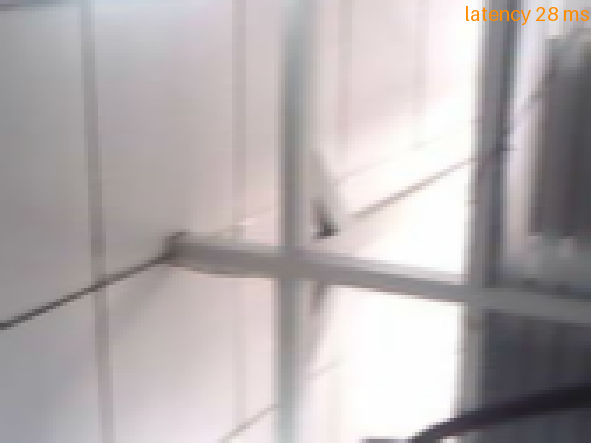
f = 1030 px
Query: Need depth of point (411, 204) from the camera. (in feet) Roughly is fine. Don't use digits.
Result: Eight feet
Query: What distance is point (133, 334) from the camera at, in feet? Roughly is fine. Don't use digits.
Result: Seven feet
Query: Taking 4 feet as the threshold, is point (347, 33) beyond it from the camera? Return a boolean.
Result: True
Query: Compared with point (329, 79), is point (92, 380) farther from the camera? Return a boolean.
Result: False
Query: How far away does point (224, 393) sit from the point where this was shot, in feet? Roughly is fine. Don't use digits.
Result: Eight feet
